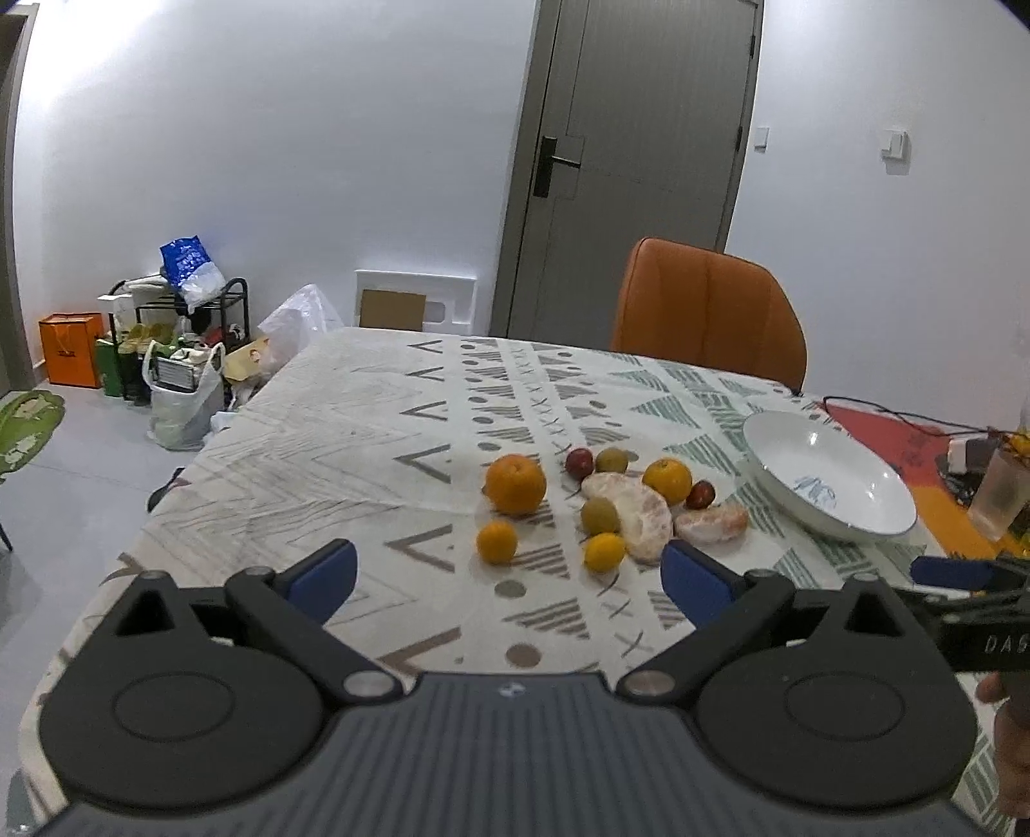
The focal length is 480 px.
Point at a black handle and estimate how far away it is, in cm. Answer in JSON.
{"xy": [545, 161], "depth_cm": 154.4}
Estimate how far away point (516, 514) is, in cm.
32.3
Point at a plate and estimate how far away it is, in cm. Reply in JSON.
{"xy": [813, 469], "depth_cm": 43.9}
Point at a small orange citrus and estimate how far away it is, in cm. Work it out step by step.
Location: (495, 541)
Opposite edges: (496, 521), (496, 564)
Apparent size = 564 - 521 = 43 px
Actual size ≈ 2.7 cm
Depth = focal length * actual size / apparent size = 480 * 2.7 / 43 = 30.1 cm
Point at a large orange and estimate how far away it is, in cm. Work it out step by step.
Location: (516, 483)
Opposite edges: (485, 479), (545, 490)
Apparent size = sqrt((545 - 485)^2 + (490 - 479)^2) = 61 px
Actual size ≈ 4.1 cm
Depth = focal length * actual size / apparent size = 480 * 4.1 / 61 = 32.3 cm
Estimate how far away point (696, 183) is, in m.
1.599
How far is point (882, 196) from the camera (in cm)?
86.8
